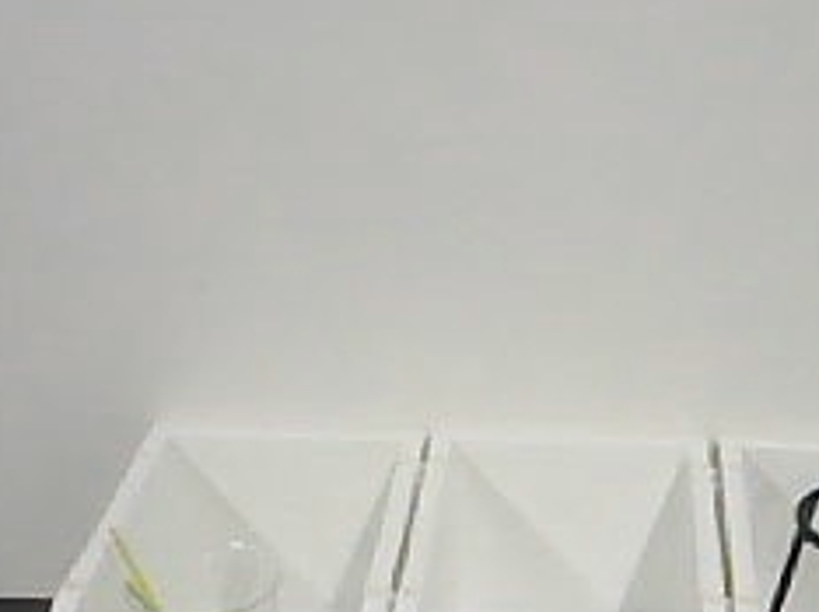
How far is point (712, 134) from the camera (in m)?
0.88
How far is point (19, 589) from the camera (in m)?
1.01
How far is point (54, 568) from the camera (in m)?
1.01
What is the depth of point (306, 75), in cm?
88.3
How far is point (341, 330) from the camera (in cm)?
93.9
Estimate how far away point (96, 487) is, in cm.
98.2
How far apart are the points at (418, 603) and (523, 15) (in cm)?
29.9
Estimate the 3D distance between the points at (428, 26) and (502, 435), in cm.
22.7
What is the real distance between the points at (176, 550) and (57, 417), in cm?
9.9
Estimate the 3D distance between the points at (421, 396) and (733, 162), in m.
0.21
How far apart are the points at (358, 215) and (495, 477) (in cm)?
16.4
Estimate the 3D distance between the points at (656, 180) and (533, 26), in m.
0.10
